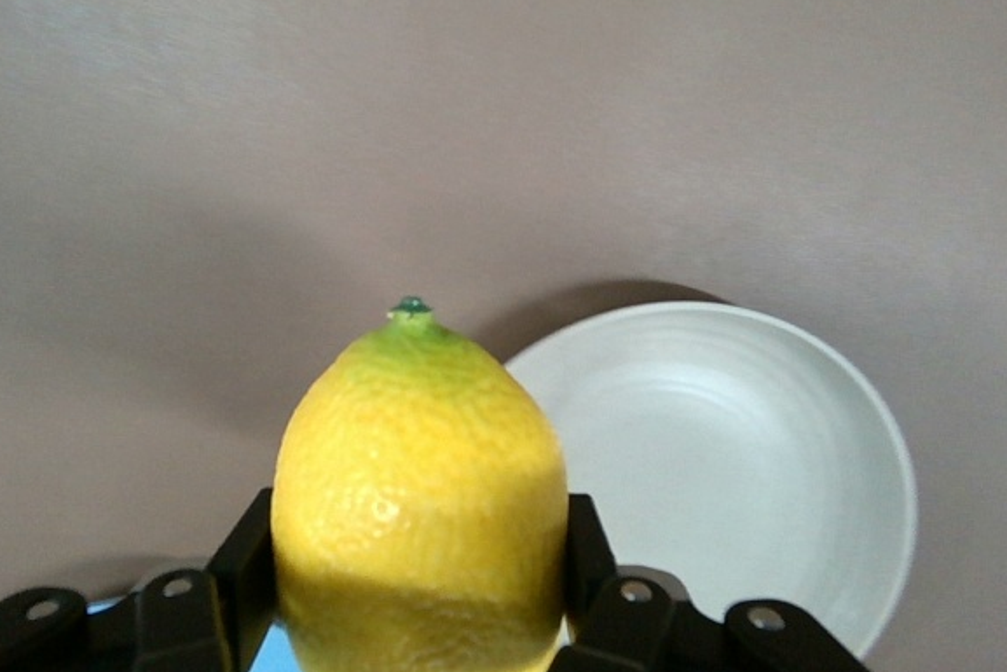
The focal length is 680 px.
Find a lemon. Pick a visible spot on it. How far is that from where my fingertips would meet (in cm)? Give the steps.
Where the fingertips would meet: at (425, 542), depth ~ 16.4 cm
Lemon: at (421, 480), depth ~ 11.7 cm
Ahead = object depth - fingertip depth = 11.7 - 16.4 = -4.7 cm
Right of the fingertips ~ 0.2 cm
Down from the fingertips ~ -2.9 cm
Straight-line distance = sqrt(ahead**2 + right**2 + down**2) = sqrt((-4.7)**2 + 0.2**2 + (-2.9)**2) = 5.5 cm
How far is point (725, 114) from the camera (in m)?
0.254
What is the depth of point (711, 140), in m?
0.256
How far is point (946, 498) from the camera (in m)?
0.290
